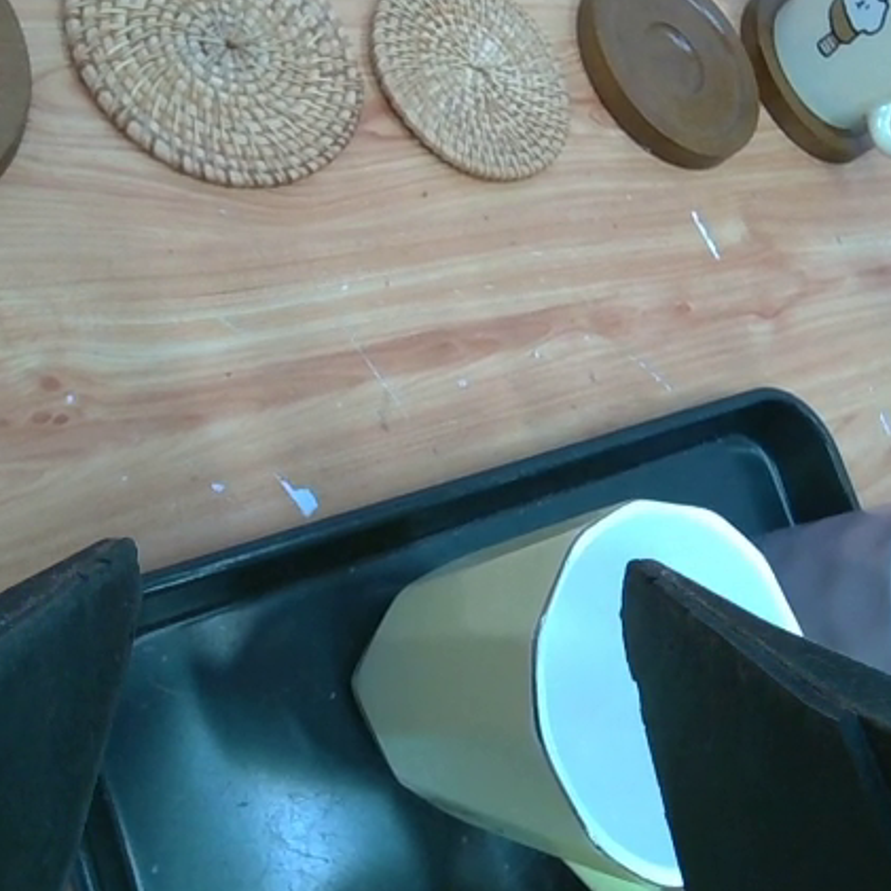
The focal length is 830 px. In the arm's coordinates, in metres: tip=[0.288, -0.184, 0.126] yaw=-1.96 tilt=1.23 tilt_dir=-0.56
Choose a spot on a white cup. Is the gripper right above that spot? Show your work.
White cup: at (517, 693)
Spot straight below the gripper: (214, 632)
Offset right in the picture ≈ 0.038 m
Offset up in the picture ≈ -0.019 m
Picture right, in the arm's axes = (cos(yaw), sin(yaw)) = (cos(-1.96), sin(-1.96)) = (-0.379, -0.925)
Picture up, in the arm's axes = (-sin(yaw), cos(yaw)) = (0.925, -0.379)
Move = offset right · picture right + offset up · picture up = 0.038 · (-0.379, -0.925) + (-0.019) · (0.925, -0.379) = (-0.032, -0.028) m
New position = tip + move = (0.288, -0.184) + (-0.032, -0.028) = (0.256, -0.212) m
Length of the move = √((-0.032)² + (-0.028)²) = 0.043 m
Lined up (within 0.02 m)? 0.043 ≥ 0.02, so no
